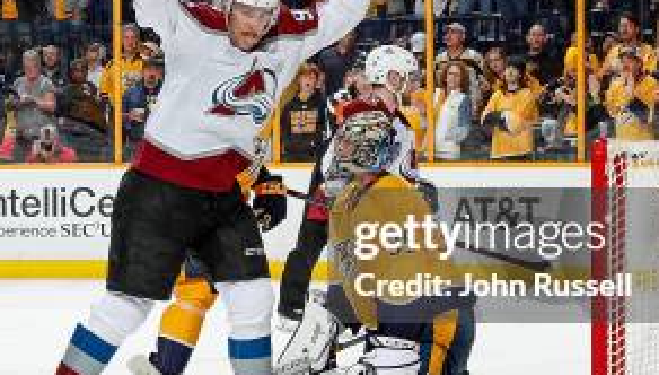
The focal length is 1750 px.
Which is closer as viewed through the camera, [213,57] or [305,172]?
[213,57]

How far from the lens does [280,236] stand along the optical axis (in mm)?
11087

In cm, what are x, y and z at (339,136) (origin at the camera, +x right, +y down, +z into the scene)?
(3, -16, 546)

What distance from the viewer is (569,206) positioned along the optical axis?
34.2ft

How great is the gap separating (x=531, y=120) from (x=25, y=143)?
3146 mm

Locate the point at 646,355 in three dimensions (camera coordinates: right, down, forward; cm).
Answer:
(99, 52, 558)

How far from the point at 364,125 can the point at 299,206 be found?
5860 mm

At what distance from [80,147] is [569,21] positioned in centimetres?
311

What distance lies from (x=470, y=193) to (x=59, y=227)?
2.59 m

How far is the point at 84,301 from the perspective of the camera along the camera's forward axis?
972cm

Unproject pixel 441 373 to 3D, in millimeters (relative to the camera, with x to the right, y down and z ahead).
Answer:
(347, 581, 5536)

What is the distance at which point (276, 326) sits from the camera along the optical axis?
23.2 feet

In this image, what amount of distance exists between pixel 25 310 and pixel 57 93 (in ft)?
6.36

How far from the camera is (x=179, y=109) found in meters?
5.08

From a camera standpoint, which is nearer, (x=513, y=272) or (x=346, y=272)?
(x=346, y=272)

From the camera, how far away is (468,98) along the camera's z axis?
10386 mm

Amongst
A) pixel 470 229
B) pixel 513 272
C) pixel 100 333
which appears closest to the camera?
pixel 100 333

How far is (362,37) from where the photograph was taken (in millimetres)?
10524

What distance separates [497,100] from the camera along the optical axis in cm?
1037

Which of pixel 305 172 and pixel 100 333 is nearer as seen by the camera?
pixel 100 333

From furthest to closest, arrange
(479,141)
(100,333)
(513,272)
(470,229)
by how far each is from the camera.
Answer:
1. (479,141)
2. (470,229)
3. (513,272)
4. (100,333)

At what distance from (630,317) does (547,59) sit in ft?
16.2

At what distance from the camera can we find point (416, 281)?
5217 millimetres
